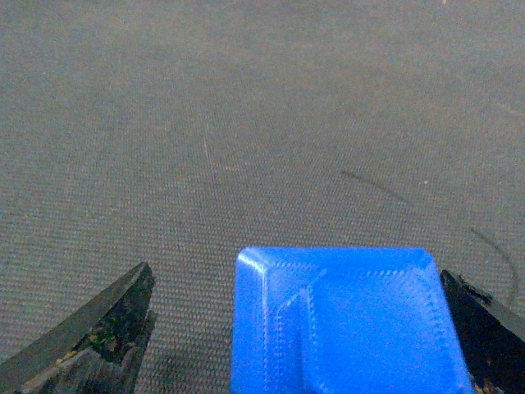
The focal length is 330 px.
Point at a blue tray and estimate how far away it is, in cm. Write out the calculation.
Pixel: (330, 320)
Opposite edges: (234, 320), (451, 320)
Size in the image = 451 - 234 = 217 px
Physical size ≈ 4.5 cm
Distance from the camera = focal length × physical size / size in the image = 330 × 4.5 / 217 = 6.8 cm
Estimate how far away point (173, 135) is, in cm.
19.3
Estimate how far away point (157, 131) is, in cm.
19.5
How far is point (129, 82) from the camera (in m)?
0.223
